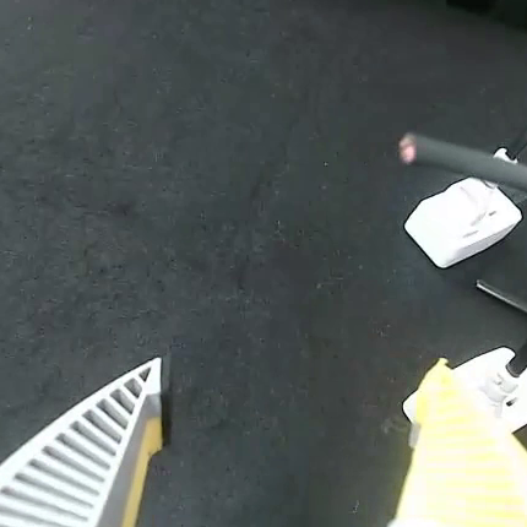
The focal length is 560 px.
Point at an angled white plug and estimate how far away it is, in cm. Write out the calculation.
Location: (457, 223)
Endpoints: (446, 190), (479, 252)
Size in the image = sqrt((479 - 446)^2 + (252 - 190)^2) = 70 px
Real size: about 3.3 cm
Distance from the camera = focal length * real size / size in the image = 560 * 3.3 / 70 = 26.4 cm
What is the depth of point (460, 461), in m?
0.095
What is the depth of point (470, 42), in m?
0.362
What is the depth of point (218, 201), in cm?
27.3
